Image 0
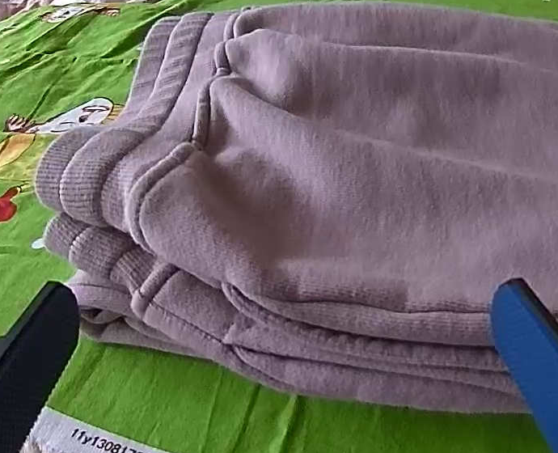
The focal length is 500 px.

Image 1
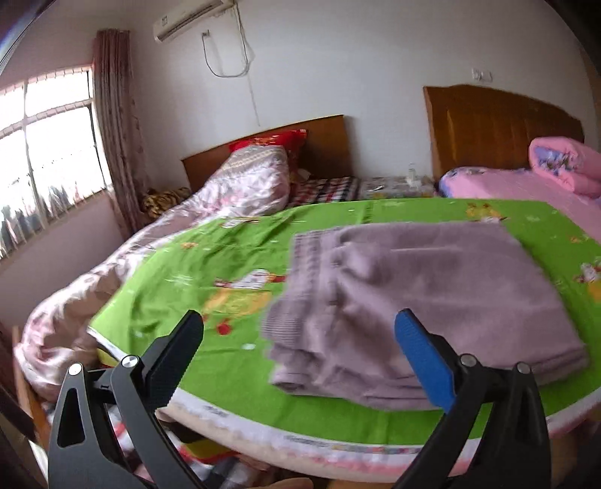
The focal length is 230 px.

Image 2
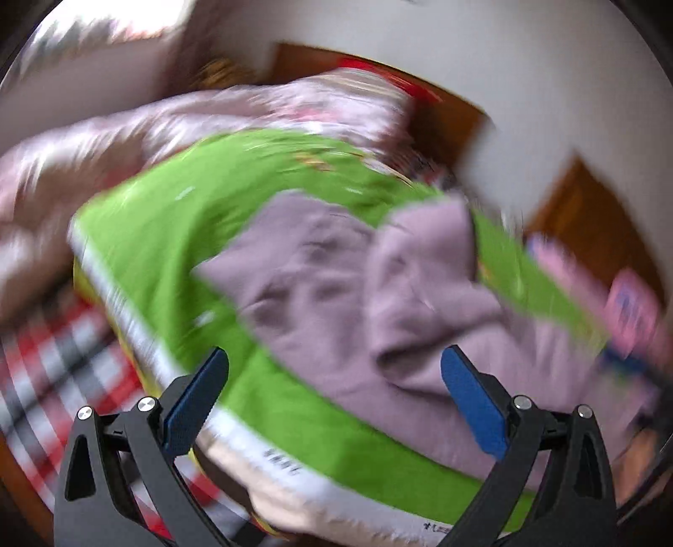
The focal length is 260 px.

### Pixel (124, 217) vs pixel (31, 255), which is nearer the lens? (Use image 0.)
pixel (124, 217)

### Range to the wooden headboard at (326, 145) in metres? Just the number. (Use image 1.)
1.573

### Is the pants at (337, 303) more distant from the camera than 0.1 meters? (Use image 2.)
Yes

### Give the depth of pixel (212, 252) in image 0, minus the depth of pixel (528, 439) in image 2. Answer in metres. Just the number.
0.101

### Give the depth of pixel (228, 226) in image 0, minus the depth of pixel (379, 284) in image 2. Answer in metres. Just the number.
-0.048

